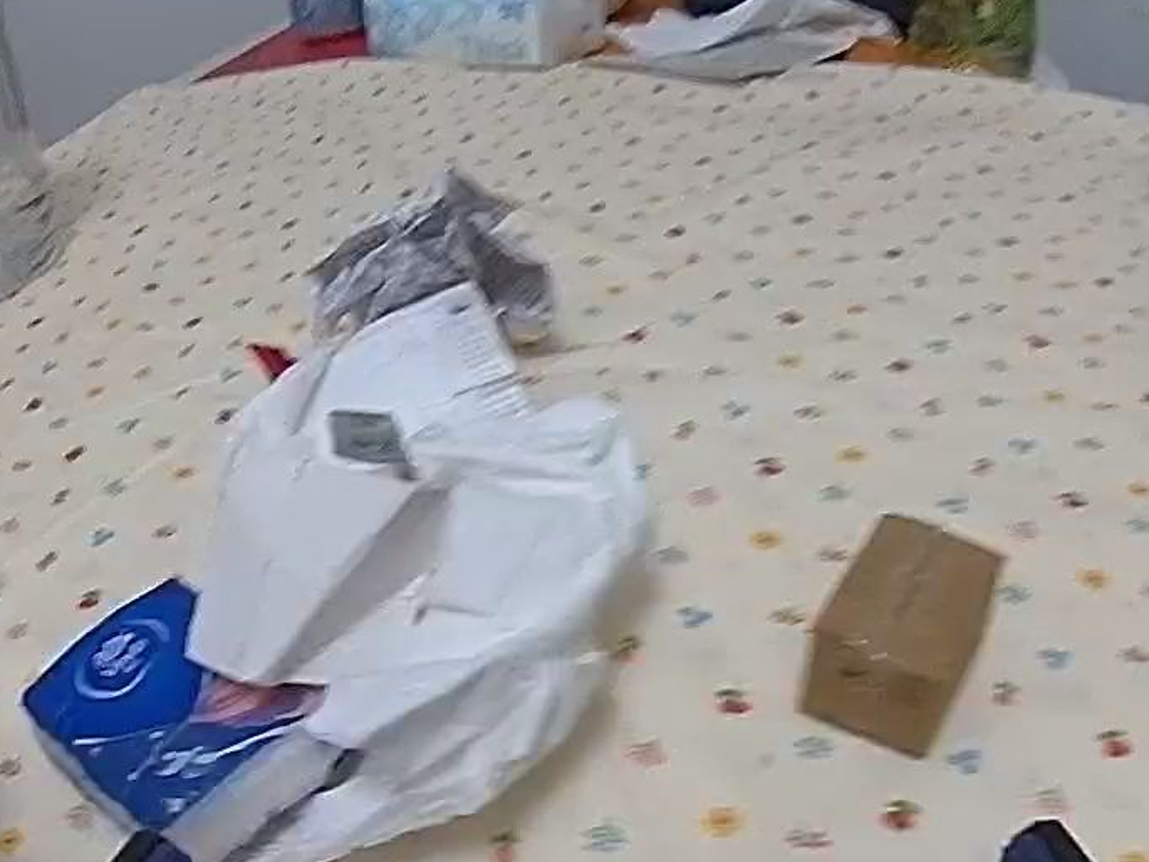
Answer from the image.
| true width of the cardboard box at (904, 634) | 3.4 cm |
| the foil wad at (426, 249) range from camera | 30.3 cm |
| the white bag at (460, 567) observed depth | 20.0 cm |
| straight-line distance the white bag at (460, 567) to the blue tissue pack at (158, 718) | 6.9 cm |
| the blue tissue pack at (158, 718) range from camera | 19.4 cm |
